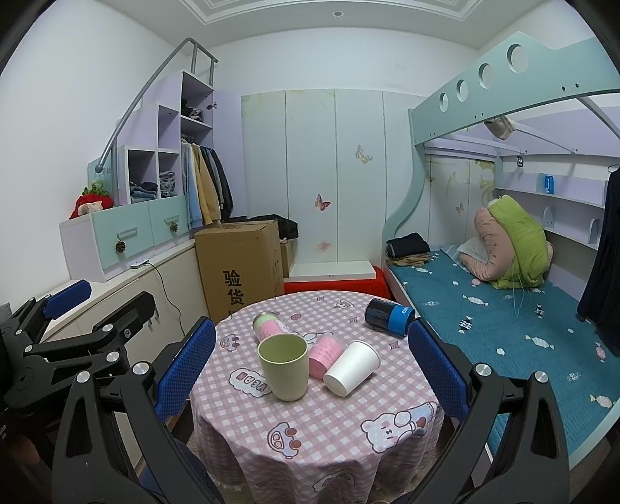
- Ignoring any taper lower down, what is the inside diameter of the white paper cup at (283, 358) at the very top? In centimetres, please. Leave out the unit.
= 7.1
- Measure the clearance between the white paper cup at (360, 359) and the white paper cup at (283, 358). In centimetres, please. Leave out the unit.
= 2.6
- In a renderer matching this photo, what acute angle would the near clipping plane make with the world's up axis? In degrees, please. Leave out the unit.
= 17
